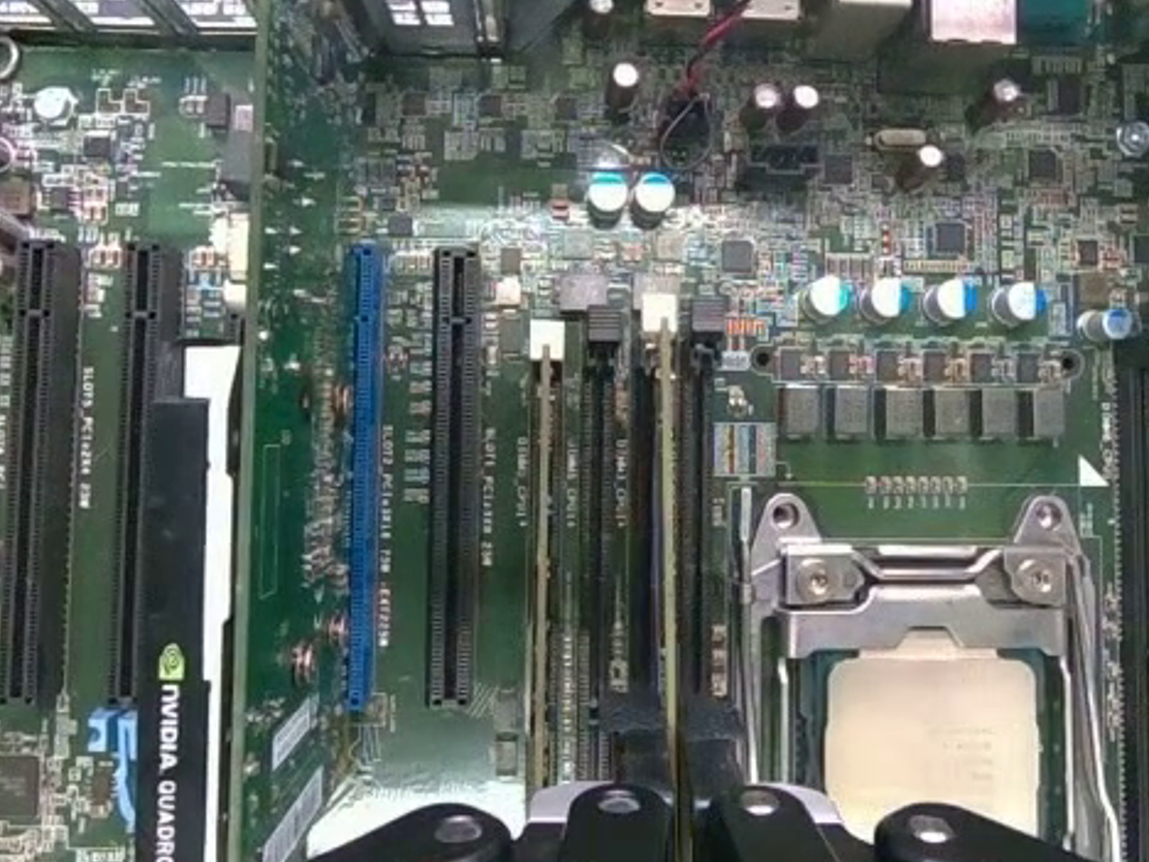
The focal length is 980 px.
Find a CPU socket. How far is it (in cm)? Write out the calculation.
Pixel: (941, 693)
Opposite edges: (745, 675), (1101, 681)
Span in the image = √((1101 - 745)² + (681 - 675)²) = 356 px
Physical span ≈ 7.4 cm
Distance = focal length · physical span / span in the image = 980 · 7.4 / 356 = 20.4 cm
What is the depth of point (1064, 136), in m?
0.211
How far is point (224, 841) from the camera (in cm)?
12.7
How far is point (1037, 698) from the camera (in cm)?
19.7
